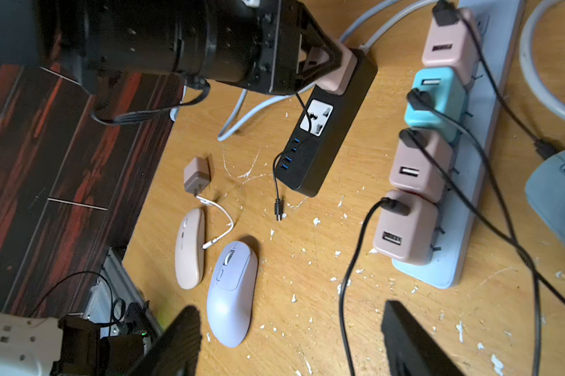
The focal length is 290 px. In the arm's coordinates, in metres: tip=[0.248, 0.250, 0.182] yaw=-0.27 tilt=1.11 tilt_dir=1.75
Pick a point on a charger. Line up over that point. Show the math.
Charger: at (403, 238)
Going straight down, the gripper lands at: (450, 319)
Gap right in the picture ≈ 0.003 m
Gap up in the picture ≈ 0.042 m
Picture right, in the arm's axes = (cos(yaw), sin(yaw)) = (cos(-0.27), sin(-0.27)) = (0.964, -0.267)
Picture up, in the arm's axes = (-sin(yaw), cos(yaw)) = (0.267, 0.964)
Move = gap right × picture right + gap up × picture up = 0.003 × (0.964, -0.267) + 0.042 × (0.267, 0.964) = (0.014, 0.040) m
Target = tip + move = (0.248, 0.250) + (0.014, 0.040) = (0.262, 0.290) m
Length of the move = √(0.014² + 0.040²) = 0.042 m
Already lined up (within 0.02 m)? 0.042 ≥ 0.02, so no
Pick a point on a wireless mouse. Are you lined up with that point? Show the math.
Wireless mouse: at (234, 271)
Going straight down, the gripper lands at: (450, 319)
Gap right in the picture ≈ -0.214 m
Gap up in the picture ≈ 0.042 m
Picture right, in the arm's axes = (cos(yaw), sin(yaw)) = (cos(-0.27), sin(-0.27)) = (0.964, -0.267)
Picture up, in the arm's axes = (-sin(yaw), cos(yaw)) = (0.267, 0.964)
Move = gap right × picture right + gap up × picture up = -0.214 × (0.964, -0.267) + 0.042 × (0.267, 0.964) = (-0.195, 0.098) m
Target = tip + move = (0.248, 0.250) + (-0.195, 0.098) = (0.053, 0.348) m
Length of the move = √((-0.195)² + 0.098²) = 0.218 m
Lined up (within 0.02 m)? 0.218 ≥ 0.02, so no
